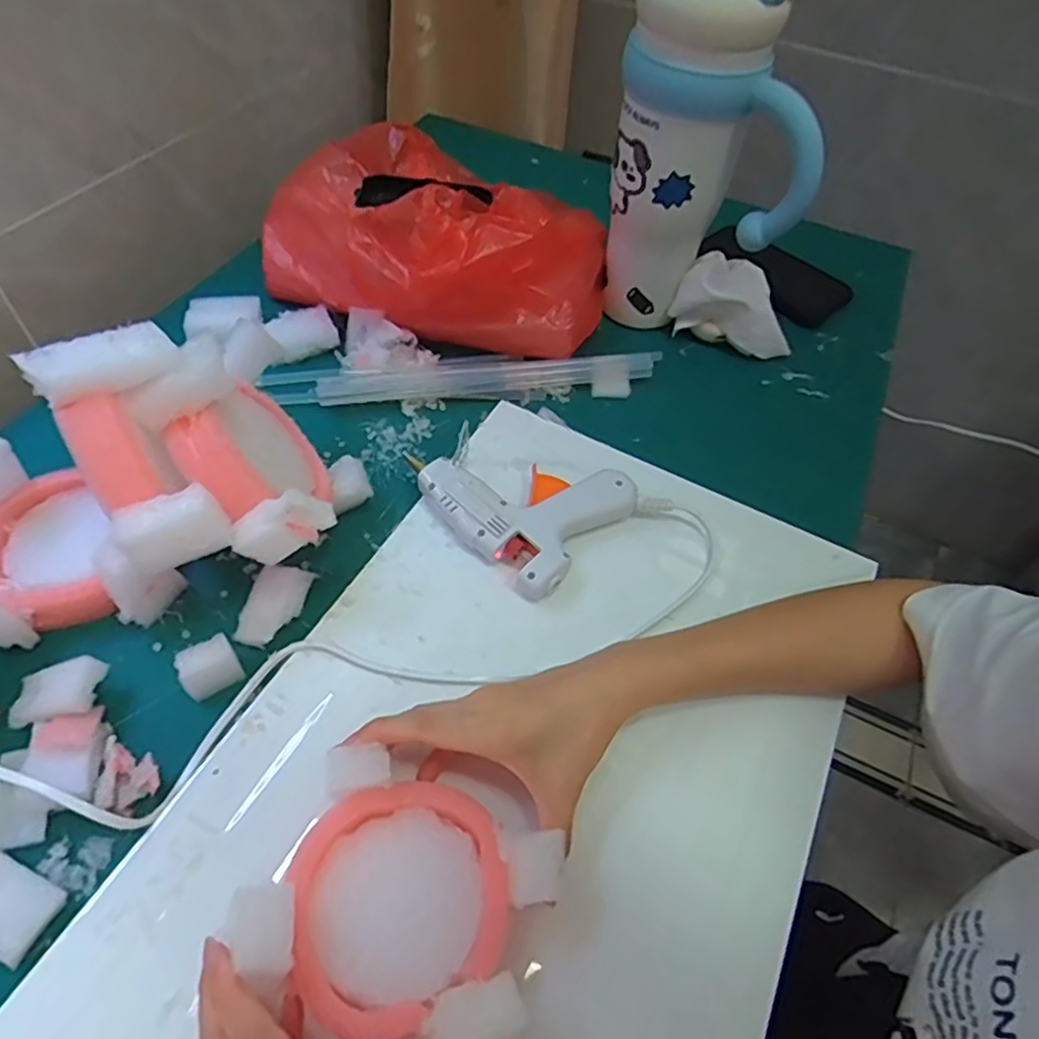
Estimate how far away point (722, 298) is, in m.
0.561
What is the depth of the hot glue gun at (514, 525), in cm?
46.1
